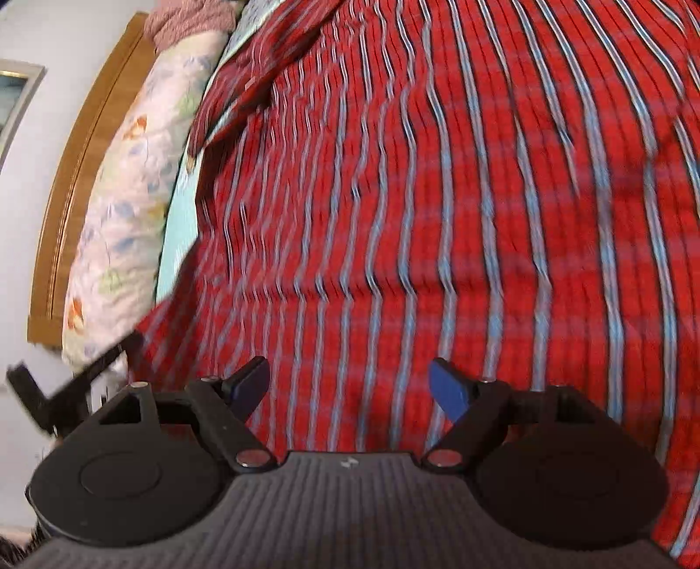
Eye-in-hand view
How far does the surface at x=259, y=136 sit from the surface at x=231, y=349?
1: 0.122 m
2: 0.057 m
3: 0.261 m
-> 3
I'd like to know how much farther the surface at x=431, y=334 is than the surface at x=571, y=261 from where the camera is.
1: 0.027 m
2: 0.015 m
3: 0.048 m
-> 3
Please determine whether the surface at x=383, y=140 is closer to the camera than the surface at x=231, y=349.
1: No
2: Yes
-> 2
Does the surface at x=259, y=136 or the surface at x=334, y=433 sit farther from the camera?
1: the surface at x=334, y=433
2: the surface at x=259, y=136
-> 2
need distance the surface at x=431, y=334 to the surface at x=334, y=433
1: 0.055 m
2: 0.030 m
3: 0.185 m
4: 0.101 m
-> 4
